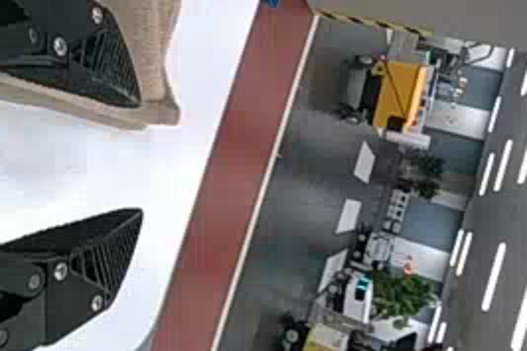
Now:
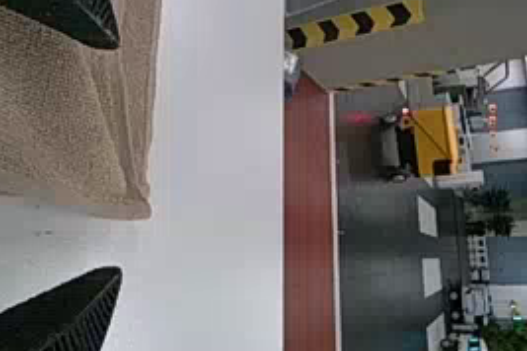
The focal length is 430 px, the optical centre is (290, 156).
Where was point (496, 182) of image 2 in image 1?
[438, 150]
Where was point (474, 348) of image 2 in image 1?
[362, 286]
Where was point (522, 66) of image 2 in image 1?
[505, 51]
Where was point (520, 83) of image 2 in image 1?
[497, 66]
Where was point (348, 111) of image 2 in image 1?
[327, 39]
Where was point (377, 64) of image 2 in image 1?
[373, 4]
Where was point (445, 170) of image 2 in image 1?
[397, 128]
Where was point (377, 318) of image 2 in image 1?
[287, 239]
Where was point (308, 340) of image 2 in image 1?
[216, 243]
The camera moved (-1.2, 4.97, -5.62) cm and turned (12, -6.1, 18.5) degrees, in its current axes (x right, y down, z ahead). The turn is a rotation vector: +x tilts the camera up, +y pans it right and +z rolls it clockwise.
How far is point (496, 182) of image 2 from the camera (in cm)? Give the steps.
Match in image 1: (438, 150)
Lens distortion: small
With the camera's turn undone = (438, 150) rotated by (-12, 6.1, -18.5) degrees = (497, 184)
Disparity in y = 184 - 182 = 2 px, too small to triangulate
Estimated depth ≈ 1402.1 cm
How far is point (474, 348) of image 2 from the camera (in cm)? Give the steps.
Match in image 1: (362, 286)
Lens distortion: small
With the camera's turn undone = (362, 286) rotated by (-12, 6.1, -18.5) degrees = (476, 354)
Disparity in y = 354 - 348 = 6 px, too small to triangulate
Estimated depth ≈ 635.1 cm
